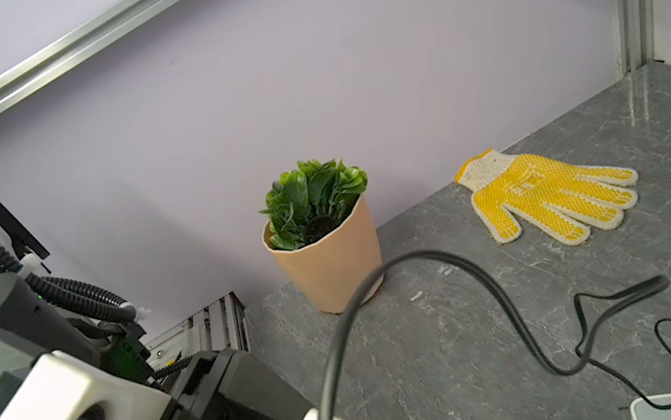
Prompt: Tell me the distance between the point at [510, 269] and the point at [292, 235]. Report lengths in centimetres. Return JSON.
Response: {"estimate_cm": 25.6}

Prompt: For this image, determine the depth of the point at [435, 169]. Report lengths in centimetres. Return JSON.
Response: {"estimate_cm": 75.4}

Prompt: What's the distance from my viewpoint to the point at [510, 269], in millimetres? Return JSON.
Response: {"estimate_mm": 538}

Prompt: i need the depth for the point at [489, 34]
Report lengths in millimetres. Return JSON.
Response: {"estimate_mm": 699}

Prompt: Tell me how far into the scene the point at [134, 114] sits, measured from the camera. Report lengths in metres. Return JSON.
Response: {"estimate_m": 0.609}

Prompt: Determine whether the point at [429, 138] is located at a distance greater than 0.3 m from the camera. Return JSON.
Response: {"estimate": true}

